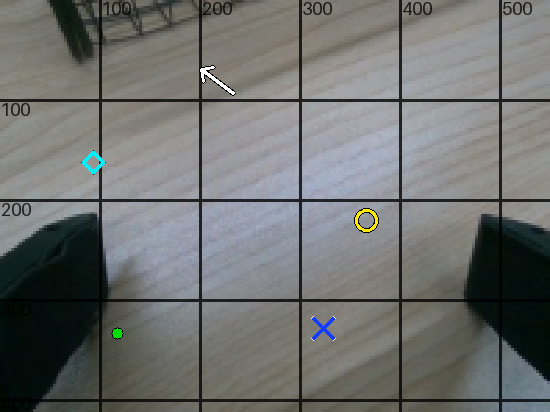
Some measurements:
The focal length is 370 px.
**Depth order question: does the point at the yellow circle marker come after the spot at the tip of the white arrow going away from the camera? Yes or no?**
no

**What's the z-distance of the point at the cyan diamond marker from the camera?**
The depth is 111 mm.

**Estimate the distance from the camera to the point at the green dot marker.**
Its depth is about 90 mm.

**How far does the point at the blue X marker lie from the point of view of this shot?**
94 mm from the camera.

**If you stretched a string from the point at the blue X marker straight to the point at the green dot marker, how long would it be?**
About 51 mm apart.

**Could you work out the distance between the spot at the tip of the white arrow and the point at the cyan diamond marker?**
approx 50 mm

